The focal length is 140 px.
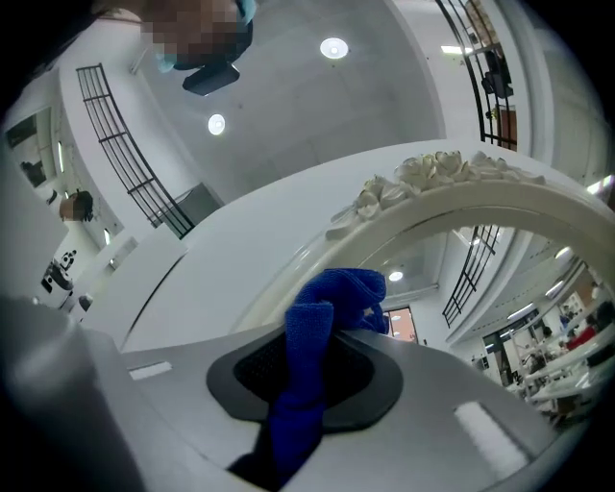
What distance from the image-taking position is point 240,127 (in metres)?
2.699

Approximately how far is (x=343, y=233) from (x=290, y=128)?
374.6cm

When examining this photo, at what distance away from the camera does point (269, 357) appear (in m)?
0.071

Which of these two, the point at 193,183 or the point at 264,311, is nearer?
the point at 264,311

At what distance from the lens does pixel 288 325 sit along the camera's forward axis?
0.258ft

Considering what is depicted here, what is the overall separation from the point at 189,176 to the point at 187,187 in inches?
15.82

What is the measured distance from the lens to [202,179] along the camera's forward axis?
352.9 cm

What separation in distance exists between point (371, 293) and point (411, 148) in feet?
2.228

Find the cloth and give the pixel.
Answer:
(331, 308)

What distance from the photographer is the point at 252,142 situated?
2.967m

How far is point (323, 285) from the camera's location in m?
0.097

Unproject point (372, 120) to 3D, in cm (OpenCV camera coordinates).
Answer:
(140.3, -277.8, 237.8)

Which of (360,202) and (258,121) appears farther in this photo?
(258,121)

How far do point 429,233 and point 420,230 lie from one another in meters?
0.018

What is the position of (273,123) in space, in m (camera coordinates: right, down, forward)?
(-0.761, -2.833, 2.634)

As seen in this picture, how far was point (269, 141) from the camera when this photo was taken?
294.3 centimetres

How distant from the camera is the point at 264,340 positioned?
7.3 centimetres
